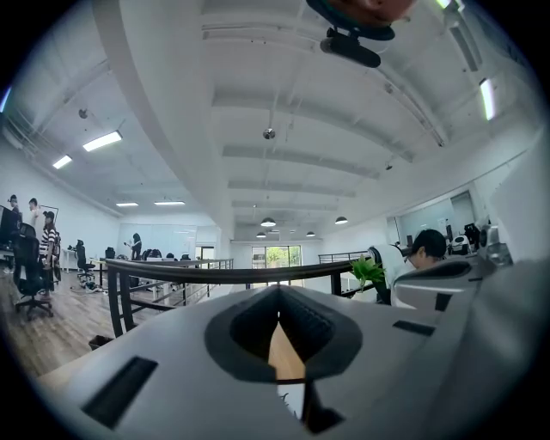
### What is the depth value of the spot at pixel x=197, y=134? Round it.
About 5 feet.

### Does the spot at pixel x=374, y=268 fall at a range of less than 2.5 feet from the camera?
Yes.

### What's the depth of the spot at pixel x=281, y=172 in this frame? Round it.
About 13 feet.

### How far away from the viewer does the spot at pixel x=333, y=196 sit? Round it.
About 17 feet.

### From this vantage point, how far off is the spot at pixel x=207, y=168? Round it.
About 8 feet.

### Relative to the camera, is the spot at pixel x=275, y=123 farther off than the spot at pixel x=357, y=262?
Yes.

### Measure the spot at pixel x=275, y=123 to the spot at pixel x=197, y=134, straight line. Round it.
About 5 feet.

